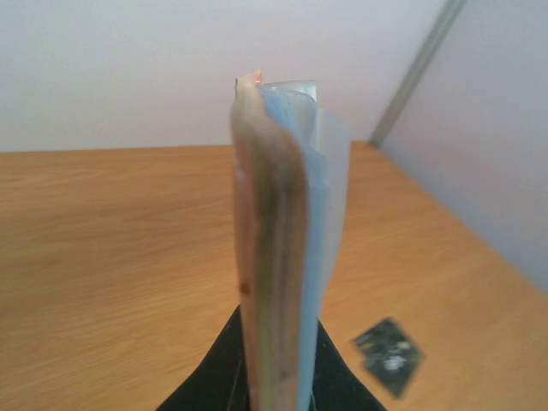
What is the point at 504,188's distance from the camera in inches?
28.09

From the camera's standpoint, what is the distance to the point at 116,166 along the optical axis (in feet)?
1.777

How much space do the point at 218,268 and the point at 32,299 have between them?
0.207 meters

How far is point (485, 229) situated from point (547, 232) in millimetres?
110

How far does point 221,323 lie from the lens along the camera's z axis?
0.390m

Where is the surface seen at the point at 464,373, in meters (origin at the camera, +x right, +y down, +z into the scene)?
(0.255, 0.225, 0.438)

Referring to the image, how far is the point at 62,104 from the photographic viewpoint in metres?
0.490

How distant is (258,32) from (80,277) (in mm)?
468

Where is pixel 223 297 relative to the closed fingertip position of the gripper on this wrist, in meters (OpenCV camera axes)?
(-0.061, 0.084, 0.322)

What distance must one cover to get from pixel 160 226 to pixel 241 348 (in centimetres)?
43.2

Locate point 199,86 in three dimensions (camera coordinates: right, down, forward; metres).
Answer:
(-0.126, -0.204, 0.584)

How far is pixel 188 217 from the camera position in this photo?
504mm

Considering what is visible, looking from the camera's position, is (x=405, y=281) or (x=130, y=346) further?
(x=405, y=281)

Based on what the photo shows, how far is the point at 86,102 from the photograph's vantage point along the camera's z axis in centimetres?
50.6

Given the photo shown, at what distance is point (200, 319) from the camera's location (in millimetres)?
385

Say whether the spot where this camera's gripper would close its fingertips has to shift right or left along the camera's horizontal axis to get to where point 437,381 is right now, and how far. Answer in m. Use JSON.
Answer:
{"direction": "right", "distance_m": 0.209}

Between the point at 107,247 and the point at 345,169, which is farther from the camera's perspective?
the point at 345,169

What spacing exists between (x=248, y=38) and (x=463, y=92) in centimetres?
51.4

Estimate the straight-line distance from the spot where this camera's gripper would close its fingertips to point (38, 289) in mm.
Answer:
363

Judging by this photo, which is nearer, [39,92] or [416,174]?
[39,92]

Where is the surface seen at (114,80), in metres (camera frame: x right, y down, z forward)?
(-0.239, -0.187, 0.506)

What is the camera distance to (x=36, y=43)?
1.405 feet

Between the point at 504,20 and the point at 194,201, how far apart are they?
71.9cm

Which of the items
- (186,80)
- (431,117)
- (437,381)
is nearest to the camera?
(437,381)

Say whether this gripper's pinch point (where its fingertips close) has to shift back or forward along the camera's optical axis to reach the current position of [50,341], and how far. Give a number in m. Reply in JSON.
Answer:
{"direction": "forward", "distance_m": 0.225}

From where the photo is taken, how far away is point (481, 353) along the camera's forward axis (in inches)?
18.67

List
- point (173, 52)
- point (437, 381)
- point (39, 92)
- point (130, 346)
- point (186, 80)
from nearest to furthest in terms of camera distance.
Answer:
point (130, 346) < point (437, 381) < point (39, 92) < point (173, 52) < point (186, 80)
